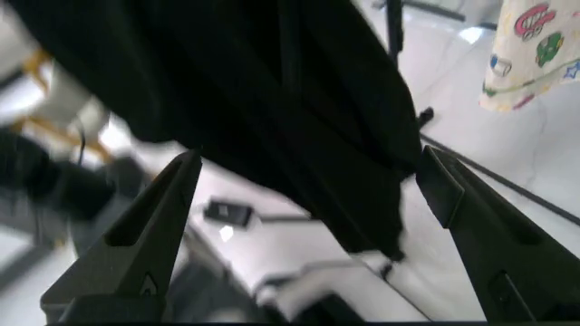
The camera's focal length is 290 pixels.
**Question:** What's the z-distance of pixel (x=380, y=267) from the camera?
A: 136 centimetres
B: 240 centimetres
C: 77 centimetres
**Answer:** C

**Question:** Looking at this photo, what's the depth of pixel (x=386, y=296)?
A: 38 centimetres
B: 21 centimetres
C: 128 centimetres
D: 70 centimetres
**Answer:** D

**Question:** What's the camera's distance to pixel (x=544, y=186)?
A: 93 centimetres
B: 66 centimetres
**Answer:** A

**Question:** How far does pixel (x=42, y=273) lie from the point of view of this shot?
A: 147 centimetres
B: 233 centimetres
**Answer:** A

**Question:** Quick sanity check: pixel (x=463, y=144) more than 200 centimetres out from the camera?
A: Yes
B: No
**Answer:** B

